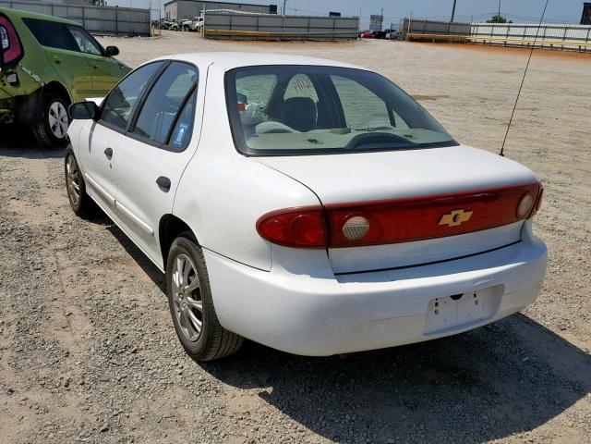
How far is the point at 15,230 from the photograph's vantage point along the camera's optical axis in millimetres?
4934

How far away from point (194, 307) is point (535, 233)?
3630mm

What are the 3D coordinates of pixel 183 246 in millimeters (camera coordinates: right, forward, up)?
(-582, 2971, -127)

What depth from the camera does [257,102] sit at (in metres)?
3.34

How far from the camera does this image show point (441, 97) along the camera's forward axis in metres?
16.0

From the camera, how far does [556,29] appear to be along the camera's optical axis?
144 feet

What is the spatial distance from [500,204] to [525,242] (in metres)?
0.34

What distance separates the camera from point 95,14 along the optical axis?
4103cm

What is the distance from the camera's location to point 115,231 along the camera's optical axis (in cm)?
506

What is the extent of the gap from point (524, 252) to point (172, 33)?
47165 mm

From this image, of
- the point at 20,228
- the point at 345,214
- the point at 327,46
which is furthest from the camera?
the point at 327,46

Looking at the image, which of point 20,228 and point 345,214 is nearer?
point 345,214

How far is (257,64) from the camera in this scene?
3.41 m

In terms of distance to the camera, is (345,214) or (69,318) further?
(69,318)

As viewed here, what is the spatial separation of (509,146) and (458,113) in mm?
3945

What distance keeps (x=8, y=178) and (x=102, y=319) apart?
382cm

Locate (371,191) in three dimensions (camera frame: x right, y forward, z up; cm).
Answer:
(33, 246, 13)

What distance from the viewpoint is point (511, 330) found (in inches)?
142

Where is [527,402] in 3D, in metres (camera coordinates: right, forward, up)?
(1.17, 2.89, -0.91)

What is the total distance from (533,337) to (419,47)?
3920cm

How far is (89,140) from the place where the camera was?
4.53 m

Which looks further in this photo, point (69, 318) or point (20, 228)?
point (20, 228)

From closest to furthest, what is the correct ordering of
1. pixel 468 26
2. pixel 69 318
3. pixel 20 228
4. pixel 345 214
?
pixel 345 214
pixel 69 318
pixel 20 228
pixel 468 26
